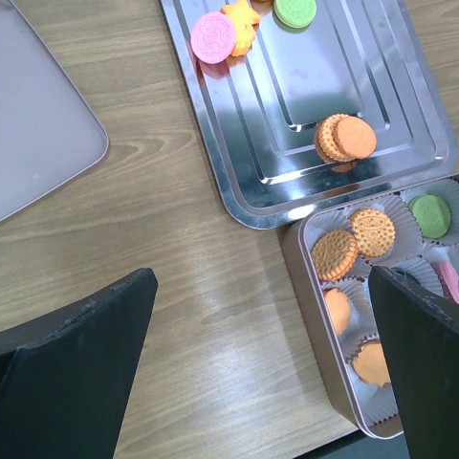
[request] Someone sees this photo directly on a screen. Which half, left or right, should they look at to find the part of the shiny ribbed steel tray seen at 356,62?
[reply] Right
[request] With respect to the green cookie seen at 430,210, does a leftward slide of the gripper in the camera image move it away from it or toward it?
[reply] Away from it
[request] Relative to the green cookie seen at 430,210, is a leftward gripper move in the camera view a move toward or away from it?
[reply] Away from
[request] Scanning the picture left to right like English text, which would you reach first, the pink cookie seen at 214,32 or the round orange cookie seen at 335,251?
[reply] The pink cookie
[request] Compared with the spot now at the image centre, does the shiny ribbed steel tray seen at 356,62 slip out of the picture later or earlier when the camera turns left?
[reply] Earlier
